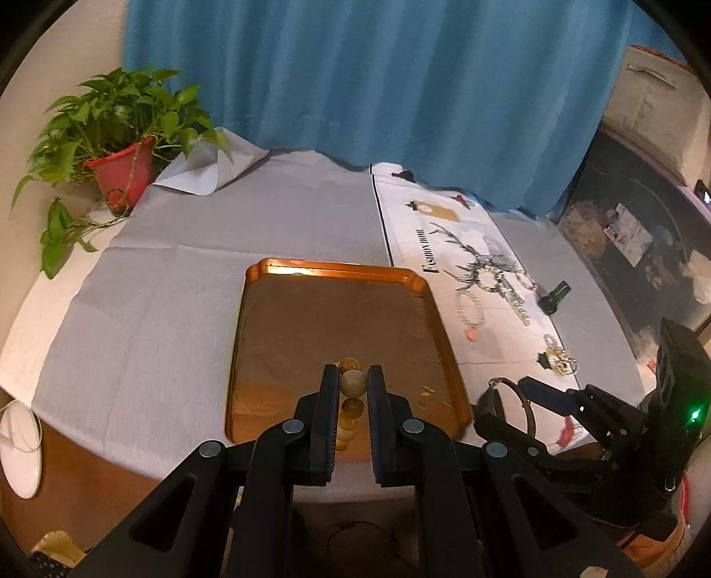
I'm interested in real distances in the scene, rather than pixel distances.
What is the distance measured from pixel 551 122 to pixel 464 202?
0.346 m

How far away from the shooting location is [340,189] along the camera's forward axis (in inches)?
21.58

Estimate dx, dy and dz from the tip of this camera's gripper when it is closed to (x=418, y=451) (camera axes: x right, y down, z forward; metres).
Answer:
(0.018, 0.007, -0.063)

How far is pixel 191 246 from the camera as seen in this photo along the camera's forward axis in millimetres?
361

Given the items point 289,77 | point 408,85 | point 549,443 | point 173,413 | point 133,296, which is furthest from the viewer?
point 408,85

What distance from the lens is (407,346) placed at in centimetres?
32.4

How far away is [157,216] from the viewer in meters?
0.393

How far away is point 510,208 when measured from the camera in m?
0.651

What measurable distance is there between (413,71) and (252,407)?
2.295 feet

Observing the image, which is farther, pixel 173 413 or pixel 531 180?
pixel 531 180

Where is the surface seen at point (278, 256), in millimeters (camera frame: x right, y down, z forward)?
(-109, -66, 383)

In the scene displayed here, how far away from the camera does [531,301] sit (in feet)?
1.439

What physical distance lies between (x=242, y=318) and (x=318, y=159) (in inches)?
19.38

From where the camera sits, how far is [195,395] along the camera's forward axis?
0.762ft

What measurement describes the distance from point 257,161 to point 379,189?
286mm

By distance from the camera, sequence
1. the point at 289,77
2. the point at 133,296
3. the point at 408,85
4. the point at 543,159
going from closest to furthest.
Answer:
the point at 133,296
the point at 289,77
the point at 408,85
the point at 543,159

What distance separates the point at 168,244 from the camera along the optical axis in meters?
0.356

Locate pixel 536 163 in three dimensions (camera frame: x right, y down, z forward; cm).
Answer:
(47.9, -36.3, 53.2)

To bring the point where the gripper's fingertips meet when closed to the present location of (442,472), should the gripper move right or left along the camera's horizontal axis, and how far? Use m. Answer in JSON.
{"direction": "right", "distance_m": 0.022}

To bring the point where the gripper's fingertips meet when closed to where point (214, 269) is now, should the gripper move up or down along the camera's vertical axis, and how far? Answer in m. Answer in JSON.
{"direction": "up", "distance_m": 0.079}

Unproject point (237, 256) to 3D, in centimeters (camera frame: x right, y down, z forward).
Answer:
(-16.7, -6.5, 36.6)

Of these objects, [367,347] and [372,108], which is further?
[372,108]

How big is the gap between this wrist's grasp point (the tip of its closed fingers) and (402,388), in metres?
0.175

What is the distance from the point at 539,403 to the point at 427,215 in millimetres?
465

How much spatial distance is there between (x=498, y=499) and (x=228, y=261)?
390 millimetres

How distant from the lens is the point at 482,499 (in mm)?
51
